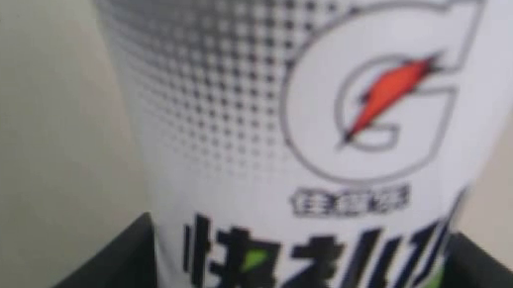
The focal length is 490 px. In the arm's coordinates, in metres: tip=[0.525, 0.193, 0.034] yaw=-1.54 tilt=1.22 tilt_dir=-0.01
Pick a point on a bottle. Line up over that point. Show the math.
Bottle: pixel (327, 53)
Spot straight below the gripper: below the picture
Error right in the picture ≈ -0.008 m
Error up in the picture ≈ -0.021 m (measured in the arm's xy plane; from this camera angle, the point appears above the landing spot)
Picture right, in the arm's axes = (cos(yaw), sin(yaw)) = (cos(-1.54), sin(-1.54)) = (0.031, -1.000)
Picture up, in the arm's axes = (-sin(yaw), cos(yaw)) = (1.000, 0.031)
Move = error right × picture right + error up × picture up = -0.008 × (0.031, -1.000) + (-0.021) × (1.000, 0.031) = (-0.021, 0.007) m
Goal = tip + move = (0.525, 0.193) + (-0.021, 0.007) = (0.504, 0.200) m
Distance to move = √((-0.021)² + 0.007²) = 0.022 m
Lined up to begin with (within 0.02 m)? 0.022 ≥ 0.02, so no
